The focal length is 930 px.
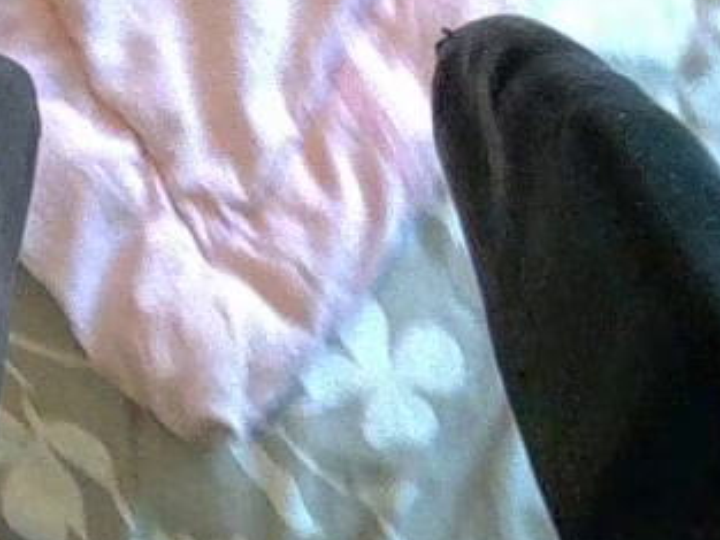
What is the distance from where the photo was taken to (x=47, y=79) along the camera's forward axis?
0.25m

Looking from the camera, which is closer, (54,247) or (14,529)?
(54,247)

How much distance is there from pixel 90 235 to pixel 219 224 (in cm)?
3.7

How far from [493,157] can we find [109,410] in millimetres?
219

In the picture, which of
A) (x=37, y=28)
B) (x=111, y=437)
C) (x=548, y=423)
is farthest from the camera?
(x=111, y=437)

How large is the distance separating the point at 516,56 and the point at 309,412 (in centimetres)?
21.6

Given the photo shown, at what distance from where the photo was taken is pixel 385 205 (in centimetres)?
28.7

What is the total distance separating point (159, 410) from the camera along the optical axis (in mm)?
264

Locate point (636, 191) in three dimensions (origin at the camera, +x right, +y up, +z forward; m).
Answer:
(0.019, 0.006, 0.068)

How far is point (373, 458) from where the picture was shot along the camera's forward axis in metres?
0.30

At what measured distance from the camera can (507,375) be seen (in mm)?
91

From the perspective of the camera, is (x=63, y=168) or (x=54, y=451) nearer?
(x=63, y=168)

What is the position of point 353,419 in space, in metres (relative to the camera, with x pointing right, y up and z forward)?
(-0.004, -0.046, 0.295)

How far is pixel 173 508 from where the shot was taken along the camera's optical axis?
0.958ft

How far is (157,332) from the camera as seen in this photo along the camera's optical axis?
258 mm

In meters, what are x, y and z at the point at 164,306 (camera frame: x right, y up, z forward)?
(-0.056, -0.010, 0.258)

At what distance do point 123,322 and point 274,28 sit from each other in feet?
0.32

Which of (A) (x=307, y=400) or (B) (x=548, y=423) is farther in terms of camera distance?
(A) (x=307, y=400)

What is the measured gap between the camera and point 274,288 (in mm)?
269

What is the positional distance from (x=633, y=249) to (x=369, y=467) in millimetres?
239

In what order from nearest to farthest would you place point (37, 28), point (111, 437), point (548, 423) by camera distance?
point (548, 423) → point (37, 28) → point (111, 437)

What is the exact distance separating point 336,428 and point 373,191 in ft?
0.24

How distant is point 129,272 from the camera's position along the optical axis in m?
0.26
